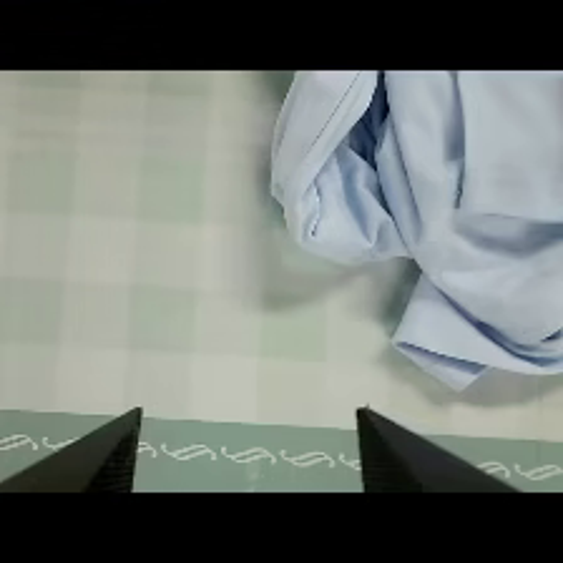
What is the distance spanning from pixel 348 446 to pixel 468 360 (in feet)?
0.288

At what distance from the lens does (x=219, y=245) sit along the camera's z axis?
0.358 m

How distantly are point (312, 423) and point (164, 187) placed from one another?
0.172 metres

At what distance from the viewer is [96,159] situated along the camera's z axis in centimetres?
35.9

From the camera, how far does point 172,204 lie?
359 mm

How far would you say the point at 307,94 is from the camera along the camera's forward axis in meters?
0.302

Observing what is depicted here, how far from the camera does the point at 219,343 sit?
0.353 meters

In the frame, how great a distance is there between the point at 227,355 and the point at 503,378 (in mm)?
172

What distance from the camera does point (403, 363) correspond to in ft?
1.171

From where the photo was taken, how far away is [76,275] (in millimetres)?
352

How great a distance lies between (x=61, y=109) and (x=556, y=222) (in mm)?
294

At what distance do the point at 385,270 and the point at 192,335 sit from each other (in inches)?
5.03

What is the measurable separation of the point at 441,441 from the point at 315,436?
0.077m

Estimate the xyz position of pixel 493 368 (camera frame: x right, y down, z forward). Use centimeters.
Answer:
(15.5, 3.4, 35.8)

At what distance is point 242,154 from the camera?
0.363 metres

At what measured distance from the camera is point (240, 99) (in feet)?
1.202

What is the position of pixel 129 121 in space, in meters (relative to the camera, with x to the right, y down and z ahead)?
(-0.072, -0.120, 0.362)

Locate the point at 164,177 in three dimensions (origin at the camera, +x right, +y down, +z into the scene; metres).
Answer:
(-0.050, -0.085, 0.360)
